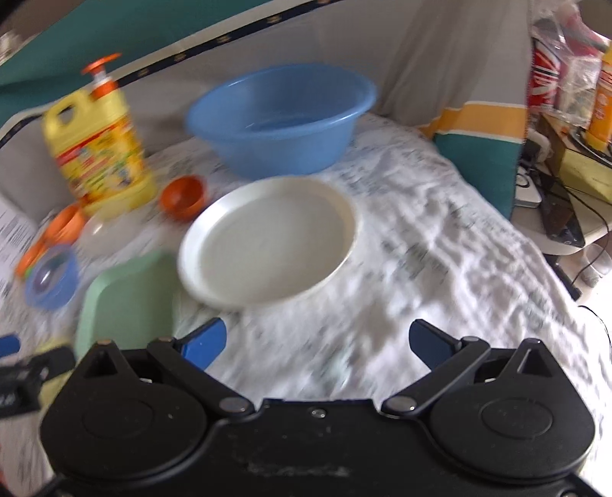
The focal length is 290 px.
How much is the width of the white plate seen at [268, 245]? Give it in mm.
192 millimeters
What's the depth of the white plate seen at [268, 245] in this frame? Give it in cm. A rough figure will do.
30 centimeters
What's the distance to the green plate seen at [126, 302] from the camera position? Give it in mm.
265 millimeters
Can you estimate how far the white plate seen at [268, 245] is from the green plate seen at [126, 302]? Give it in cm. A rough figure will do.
18 centimeters
